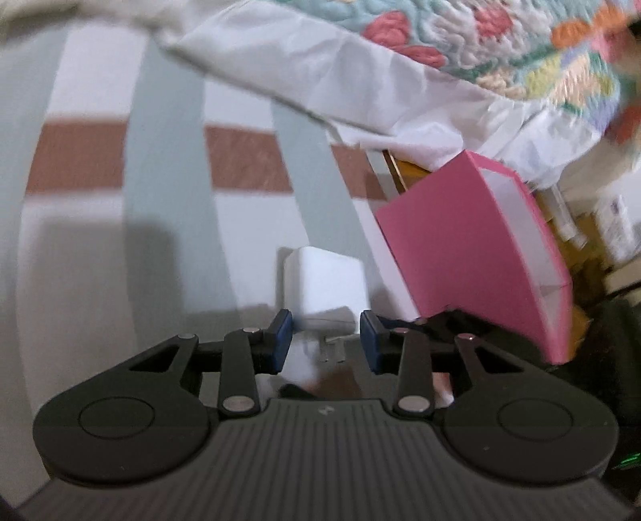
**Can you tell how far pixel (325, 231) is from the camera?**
24.2 cm

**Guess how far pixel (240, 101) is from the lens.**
24.1 cm

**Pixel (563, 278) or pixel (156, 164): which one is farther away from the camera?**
pixel (563, 278)

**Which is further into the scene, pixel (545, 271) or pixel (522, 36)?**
pixel (545, 271)

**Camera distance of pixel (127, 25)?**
14.5 cm

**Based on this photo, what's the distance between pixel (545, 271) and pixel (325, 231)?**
38.7 cm

